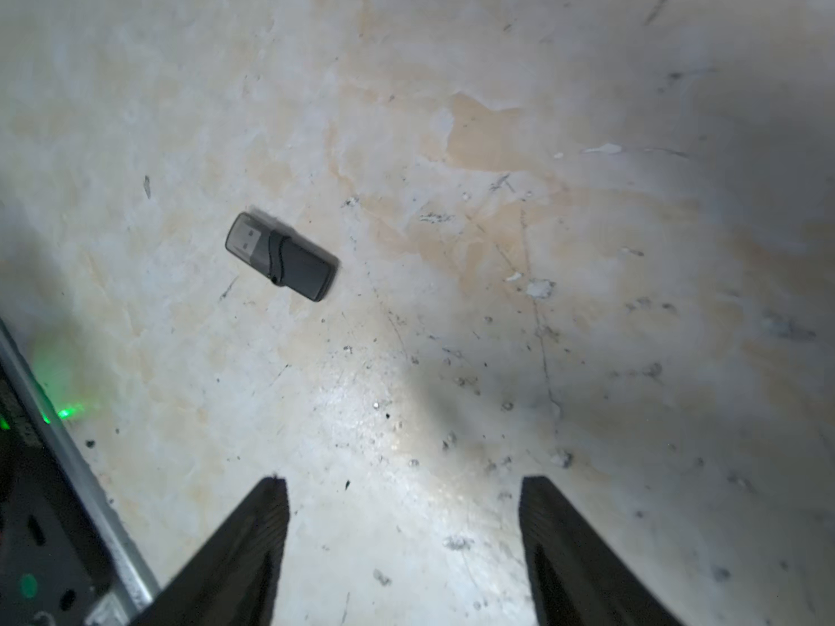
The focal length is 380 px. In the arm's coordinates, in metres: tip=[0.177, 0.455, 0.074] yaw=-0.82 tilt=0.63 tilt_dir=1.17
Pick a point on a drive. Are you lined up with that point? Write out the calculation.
Drive: at (282, 257)
Going straight down, the gripper lands at: (431, 436)
Error right in the image ≈ -0.065 m
Error up in the image ≈ 0.069 m
Image right, in the arm's axes = (cos(yaw), sin(yaw)) = (cos(-0.82), sin(-0.82)) = (0.682, -0.731)
Image up, in the arm's axes = (-sin(yaw), cos(yaw)) = (0.731, 0.682)
Move = error right × image right + error up × image up = -0.065 × (0.682, -0.731) + 0.069 × (0.731, 0.682) = (0.006, 0.095) m
Target = tip + move = (0.177, 0.455) + (0.006, 0.095) = (0.183, 0.550) m
Length of the move = √(0.006² + 0.095²) = 0.095 m
Lined up (within 0.02 m)? 0.095 ≥ 0.02, so no
